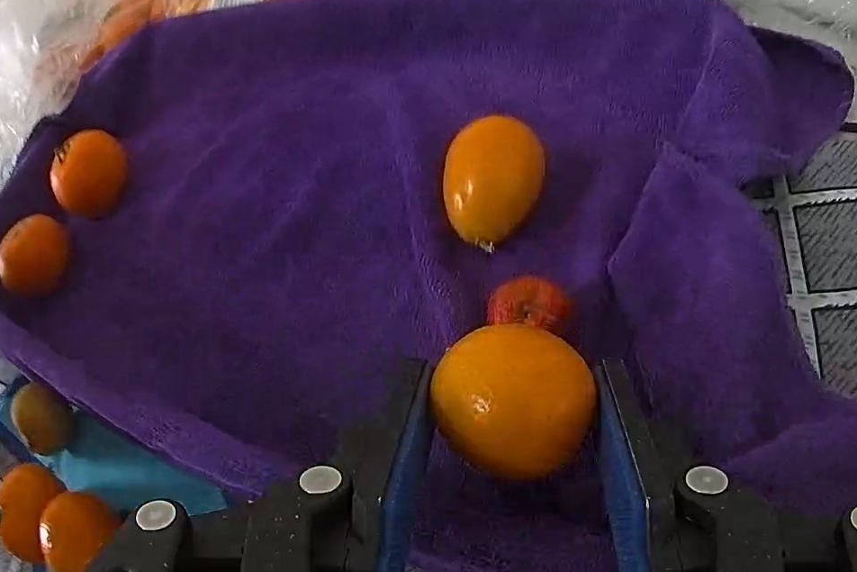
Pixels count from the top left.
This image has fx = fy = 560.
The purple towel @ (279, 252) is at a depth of 184 mm.
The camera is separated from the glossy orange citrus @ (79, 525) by 108 mm.
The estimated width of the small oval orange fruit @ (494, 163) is 31 mm.
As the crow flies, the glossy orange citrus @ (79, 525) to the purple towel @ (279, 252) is 118 mm.
